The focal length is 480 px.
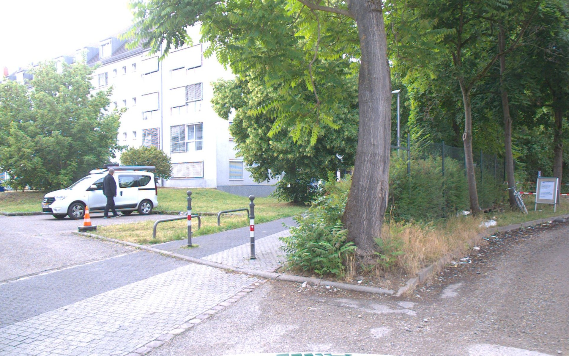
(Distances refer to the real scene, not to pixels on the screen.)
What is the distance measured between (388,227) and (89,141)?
23.9 meters

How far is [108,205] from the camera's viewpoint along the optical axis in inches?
705

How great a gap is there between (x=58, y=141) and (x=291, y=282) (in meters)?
22.9

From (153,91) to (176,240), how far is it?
1389 inches

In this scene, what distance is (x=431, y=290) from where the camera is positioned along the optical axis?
19.8 ft

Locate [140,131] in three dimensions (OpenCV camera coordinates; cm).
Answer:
(-1357, -419, 4517)

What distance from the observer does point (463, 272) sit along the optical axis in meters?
7.13

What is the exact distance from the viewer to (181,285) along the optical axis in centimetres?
668

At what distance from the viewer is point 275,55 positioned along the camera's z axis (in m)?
7.39

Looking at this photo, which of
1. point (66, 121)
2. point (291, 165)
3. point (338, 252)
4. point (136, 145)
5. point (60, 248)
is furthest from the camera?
point (136, 145)

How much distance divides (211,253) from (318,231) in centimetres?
256

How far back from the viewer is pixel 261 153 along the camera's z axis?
22.4 metres

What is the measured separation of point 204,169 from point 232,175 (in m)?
2.30

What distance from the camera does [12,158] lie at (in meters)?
28.9

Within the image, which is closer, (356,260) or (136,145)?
(356,260)

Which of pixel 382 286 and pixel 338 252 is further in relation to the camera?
pixel 338 252

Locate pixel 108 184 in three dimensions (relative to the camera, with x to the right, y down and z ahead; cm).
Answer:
(-655, 23, 1787)

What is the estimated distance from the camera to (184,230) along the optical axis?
12272 mm

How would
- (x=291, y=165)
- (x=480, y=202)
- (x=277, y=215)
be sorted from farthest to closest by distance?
(x=291, y=165) > (x=277, y=215) > (x=480, y=202)

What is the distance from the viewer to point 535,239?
1022 centimetres

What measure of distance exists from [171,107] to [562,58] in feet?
109

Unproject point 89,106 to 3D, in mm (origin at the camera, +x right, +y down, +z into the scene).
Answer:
(-11585, -4043, 28567)

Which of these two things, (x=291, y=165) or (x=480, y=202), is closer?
(x=480, y=202)
